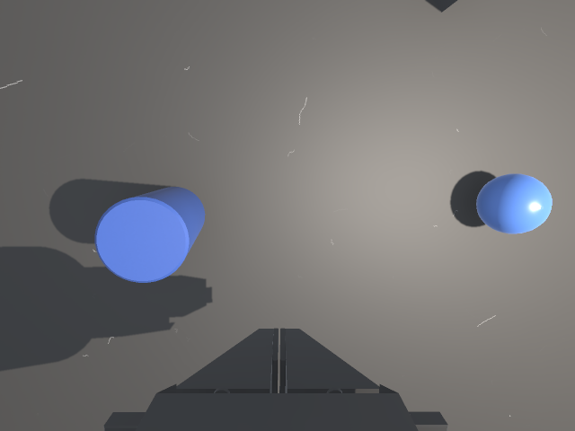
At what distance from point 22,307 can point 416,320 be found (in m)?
0.277

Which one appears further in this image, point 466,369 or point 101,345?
point 466,369

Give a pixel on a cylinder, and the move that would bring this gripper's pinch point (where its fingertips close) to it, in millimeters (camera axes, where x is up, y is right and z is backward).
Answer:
(149, 233), offset (54, -53, 17)

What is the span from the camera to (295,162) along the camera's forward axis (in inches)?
7.94

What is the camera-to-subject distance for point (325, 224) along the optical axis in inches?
8.36

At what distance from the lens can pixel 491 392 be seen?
0.865ft

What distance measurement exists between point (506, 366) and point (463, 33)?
10.86 inches

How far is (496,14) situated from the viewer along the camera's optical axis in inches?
8.27

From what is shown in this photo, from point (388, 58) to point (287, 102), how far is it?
0.252 feet

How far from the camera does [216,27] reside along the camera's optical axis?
0.181 m

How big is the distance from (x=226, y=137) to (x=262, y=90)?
38 millimetres

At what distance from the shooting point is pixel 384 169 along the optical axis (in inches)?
8.41

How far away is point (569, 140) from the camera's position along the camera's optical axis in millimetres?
237

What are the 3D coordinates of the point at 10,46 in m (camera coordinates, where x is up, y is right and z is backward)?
(0.094, -0.154, -0.165)

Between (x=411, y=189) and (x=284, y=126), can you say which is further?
(x=411, y=189)

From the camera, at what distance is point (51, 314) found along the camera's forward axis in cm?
19.0

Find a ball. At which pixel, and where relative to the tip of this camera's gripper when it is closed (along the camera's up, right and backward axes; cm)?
[514,203], offset (6.9, 15.2, -5.3)

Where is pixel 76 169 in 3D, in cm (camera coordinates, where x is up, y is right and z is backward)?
(2.8, -12.8, -18.0)

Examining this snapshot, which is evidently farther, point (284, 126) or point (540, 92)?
point (540, 92)
